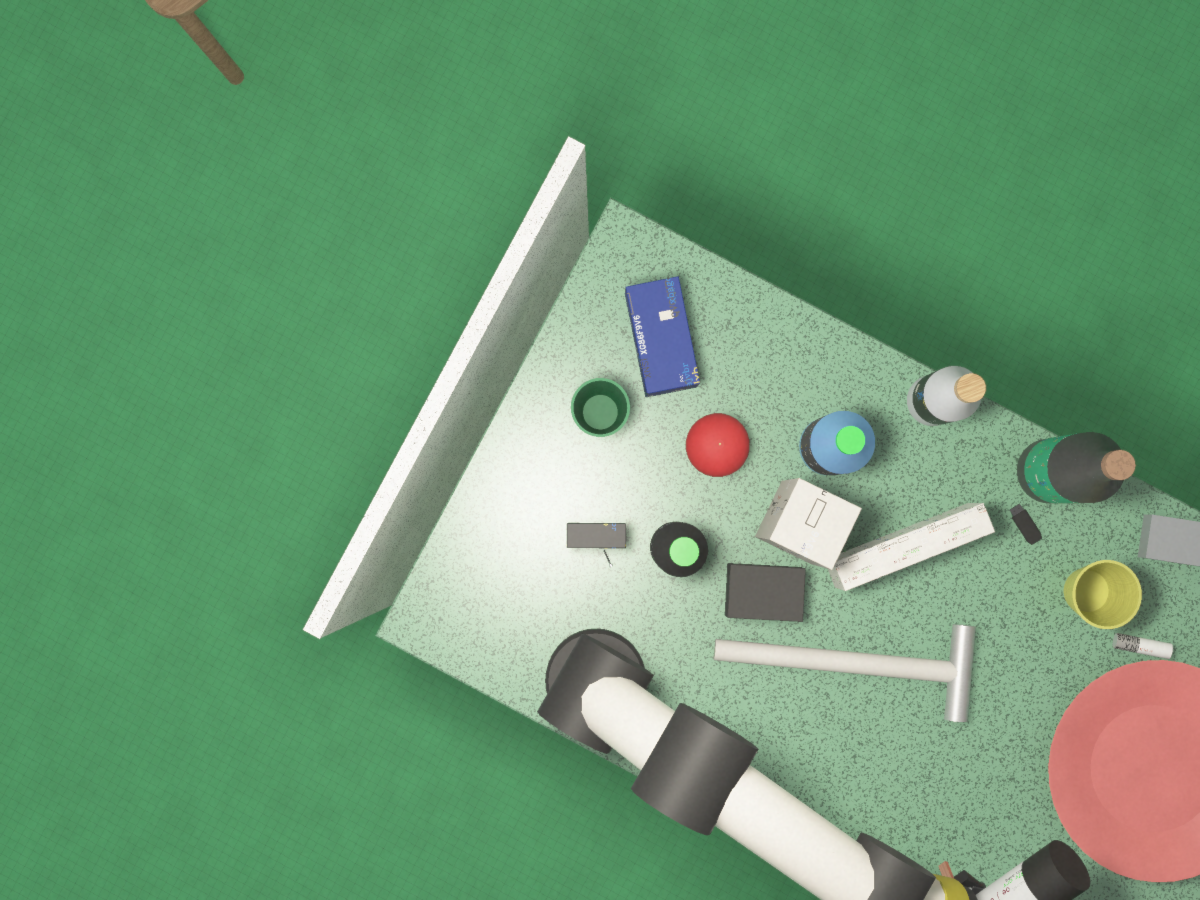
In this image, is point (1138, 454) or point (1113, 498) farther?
point (1138, 454)

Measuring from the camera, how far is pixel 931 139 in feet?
10.33

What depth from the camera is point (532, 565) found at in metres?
2.19

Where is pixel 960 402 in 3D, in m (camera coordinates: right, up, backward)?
(0.382, 0.050, -1.999)

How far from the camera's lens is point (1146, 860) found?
7.114 ft

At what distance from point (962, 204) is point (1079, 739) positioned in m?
1.22

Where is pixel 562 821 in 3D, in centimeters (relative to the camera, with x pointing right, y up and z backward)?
(-6.2, -61.3, -311.3)

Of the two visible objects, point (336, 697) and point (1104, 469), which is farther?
point (336, 697)

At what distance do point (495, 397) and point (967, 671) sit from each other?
0.78 m

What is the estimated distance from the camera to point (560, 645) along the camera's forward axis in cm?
216.0

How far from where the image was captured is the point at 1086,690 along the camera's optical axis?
2166mm

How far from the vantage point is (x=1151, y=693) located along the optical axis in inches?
85.89

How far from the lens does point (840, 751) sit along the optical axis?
218.8cm

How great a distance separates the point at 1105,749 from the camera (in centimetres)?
218.4

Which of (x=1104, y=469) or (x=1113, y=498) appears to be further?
(x=1113, y=498)

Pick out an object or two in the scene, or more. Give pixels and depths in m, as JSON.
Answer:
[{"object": "cup", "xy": [600, 407], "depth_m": 2.197}, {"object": "box", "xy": [765, 592], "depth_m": 2.141}]

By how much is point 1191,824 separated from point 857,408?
616mm

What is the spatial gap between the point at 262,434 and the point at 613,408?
110.0 cm
